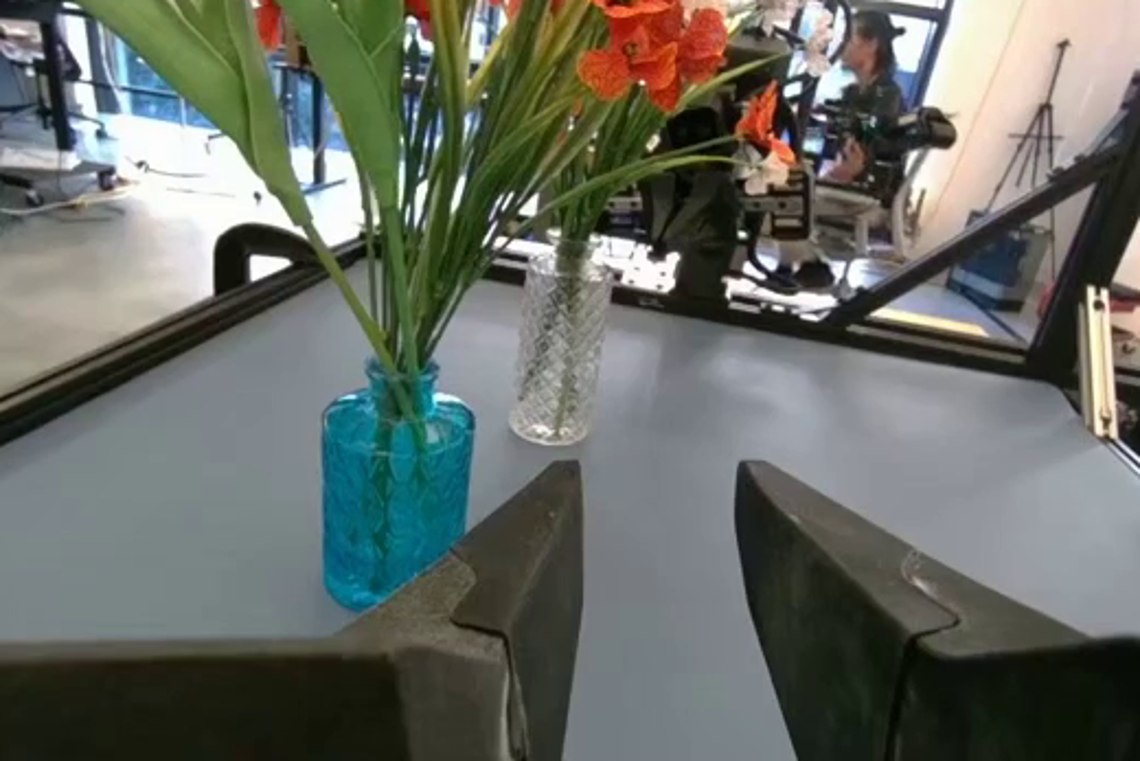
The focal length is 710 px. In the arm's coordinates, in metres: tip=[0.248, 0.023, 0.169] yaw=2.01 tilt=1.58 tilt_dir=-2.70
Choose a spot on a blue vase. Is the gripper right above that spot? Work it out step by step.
Blue vase: at (400, 444)
Going straight down, the gripper lands: below the picture
Offset right in the picture ≈ -0.078 m
Offset up in the picture ≈ 0.167 m
Picture right, in the arm's axes = (cos(yaw), sin(yaw)) = (cos(2.01), sin(2.01)) = (-0.425, 0.905)
Picture up, in the arm's axes = (-sin(yaw), cos(yaw)) = (-0.905, -0.425)
Move = offset right × picture right + offset up × picture up = -0.078 × (-0.425, 0.905) + 0.167 × (-0.905, -0.425) = (-0.118, -0.142) m
New position = tip + move = (0.248, 0.023) + (-0.118, -0.142) = (0.130, -0.119) m
Length of the move = √((-0.118)² + (-0.142)²) = 0.185 m
Lined up (within 0.02 m)? 0.185 ≥ 0.02, so no
